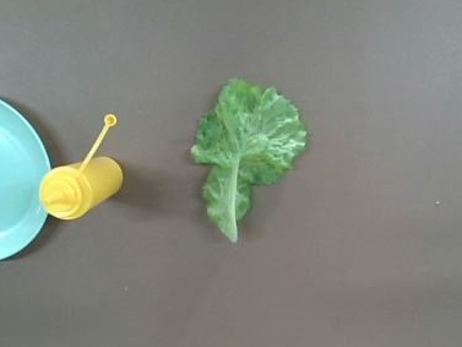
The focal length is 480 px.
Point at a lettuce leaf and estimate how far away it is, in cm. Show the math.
Pixel: (244, 148)
Endpoints: (203, 199), (281, 94)
Span in pixels = sqrt((281 - 203)**2 + (199 - 94)**2) = 131 px
Actual span ~ 14.3 cm
Distance = focal length * actual span / span in pixels = 480 * 14.3 / 131 = 52.4 cm
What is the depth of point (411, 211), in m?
0.547
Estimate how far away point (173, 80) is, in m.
0.530
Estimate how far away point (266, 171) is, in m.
0.541
